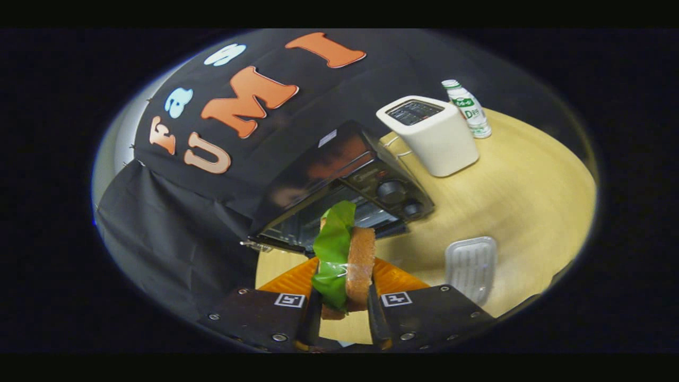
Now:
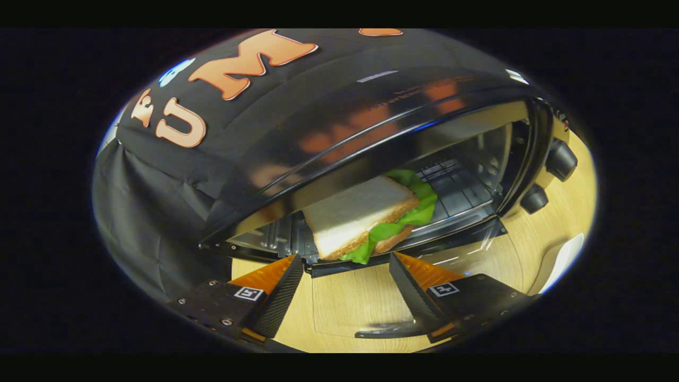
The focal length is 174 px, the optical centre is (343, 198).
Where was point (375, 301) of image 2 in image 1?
hidden
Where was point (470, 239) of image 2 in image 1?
[382, 233]
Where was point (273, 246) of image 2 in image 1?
[287, 238]
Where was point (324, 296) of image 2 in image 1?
hidden
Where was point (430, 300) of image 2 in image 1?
on the gripper
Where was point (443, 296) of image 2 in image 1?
on the gripper
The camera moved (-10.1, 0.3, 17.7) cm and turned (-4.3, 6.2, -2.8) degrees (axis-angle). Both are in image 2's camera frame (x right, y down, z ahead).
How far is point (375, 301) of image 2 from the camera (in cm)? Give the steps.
Match in image 1: hidden, so can't triangulate
Depth by eye ~ 18.7 cm
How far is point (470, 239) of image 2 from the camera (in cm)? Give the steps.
Match in image 1: (382, 233)
Lens distortion: too large to triangulate
Depth by eye ~ 14.4 cm
